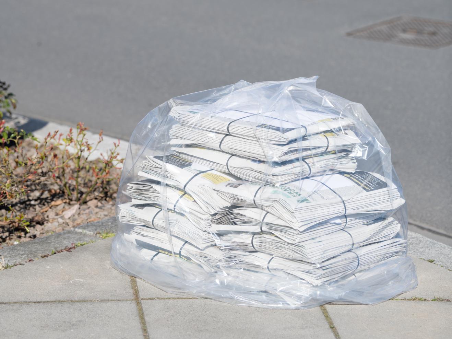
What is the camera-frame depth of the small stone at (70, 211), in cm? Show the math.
Opposite edges: (62, 216), (79, 205)
True size parallel to the image plane ≈ 13.6 cm
Apparent size = sqrt((79 - 62)^2 + (216 - 205)^2) = 20 px
Focal length ≈ 510 px
Depth = focal length * true size / apparent size = 510 * 13.6 / 20 = 346.8 cm
